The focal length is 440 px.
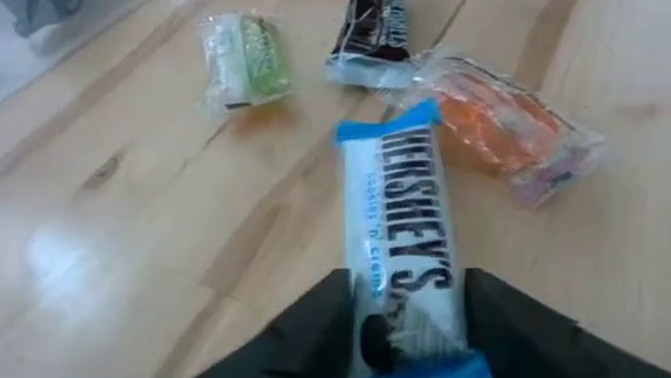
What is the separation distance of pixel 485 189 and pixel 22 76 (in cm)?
17.5

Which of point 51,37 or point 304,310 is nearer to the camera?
point 304,310

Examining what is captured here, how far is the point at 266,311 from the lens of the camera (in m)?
0.097

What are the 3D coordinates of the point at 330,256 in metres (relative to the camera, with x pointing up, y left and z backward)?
(-0.016, 0.001, -0.102)

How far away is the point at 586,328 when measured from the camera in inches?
3.16

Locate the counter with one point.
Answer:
(132, 263)

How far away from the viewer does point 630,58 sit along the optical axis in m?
0.120

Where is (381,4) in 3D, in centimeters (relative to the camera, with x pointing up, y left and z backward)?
(6.0, -1.5, -14.8)

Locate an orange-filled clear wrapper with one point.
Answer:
(515,125)

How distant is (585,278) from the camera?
86 millimetres

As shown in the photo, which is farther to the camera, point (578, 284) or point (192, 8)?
point (192, 8)

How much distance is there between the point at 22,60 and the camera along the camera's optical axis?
0.183m

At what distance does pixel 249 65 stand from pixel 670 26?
0.128m

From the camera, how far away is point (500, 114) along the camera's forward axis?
11.2 centimetres

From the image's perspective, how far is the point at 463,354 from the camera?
79mm

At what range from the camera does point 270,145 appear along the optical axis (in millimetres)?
127

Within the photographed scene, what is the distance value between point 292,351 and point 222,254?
4.8 centimetres

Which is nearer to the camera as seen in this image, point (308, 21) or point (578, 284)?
point (578, 284)

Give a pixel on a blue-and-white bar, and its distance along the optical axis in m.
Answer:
(397, 236), 0.093 m

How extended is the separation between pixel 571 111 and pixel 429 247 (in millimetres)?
58
